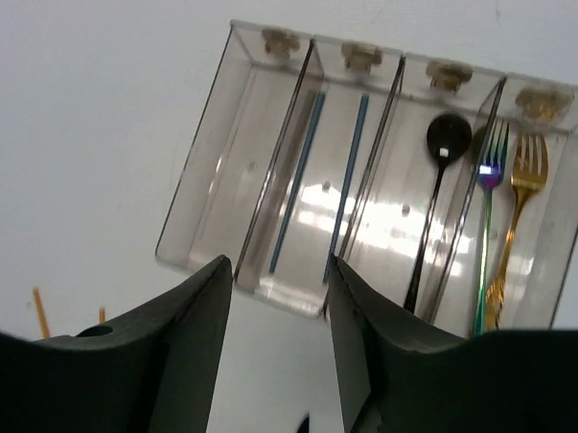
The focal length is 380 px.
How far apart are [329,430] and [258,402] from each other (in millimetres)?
70

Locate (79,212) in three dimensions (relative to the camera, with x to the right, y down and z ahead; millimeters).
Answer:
(-237, -5, 425)

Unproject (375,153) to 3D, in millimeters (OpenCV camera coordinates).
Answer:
(70, -51, 304)

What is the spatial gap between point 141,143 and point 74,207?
107mm

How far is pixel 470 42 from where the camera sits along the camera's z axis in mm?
359

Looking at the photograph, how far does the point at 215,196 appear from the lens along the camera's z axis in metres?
0.392

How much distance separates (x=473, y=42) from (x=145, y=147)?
1.162ft

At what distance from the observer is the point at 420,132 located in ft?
1.173

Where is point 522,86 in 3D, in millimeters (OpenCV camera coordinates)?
(183, -102, 289)

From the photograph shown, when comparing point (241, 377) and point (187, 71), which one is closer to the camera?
point (241, 377)

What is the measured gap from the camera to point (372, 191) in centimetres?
35.9

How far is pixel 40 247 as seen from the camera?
430 millimetres

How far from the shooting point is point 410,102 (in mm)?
363

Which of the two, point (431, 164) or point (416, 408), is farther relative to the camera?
point (431, 164)

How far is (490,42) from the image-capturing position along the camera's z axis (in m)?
0.355

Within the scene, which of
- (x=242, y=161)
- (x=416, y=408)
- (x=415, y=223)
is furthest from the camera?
(x=242, y=161)

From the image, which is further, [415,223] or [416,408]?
[415,223]

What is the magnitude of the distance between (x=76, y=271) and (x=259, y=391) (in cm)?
24.0

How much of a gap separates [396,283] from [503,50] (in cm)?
24.3

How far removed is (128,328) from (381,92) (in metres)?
0.351

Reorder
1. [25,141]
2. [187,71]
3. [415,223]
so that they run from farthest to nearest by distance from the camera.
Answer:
[25,141]
[187,71]
[415,223]

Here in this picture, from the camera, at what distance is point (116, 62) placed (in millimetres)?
443

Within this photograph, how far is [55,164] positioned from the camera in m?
0.442
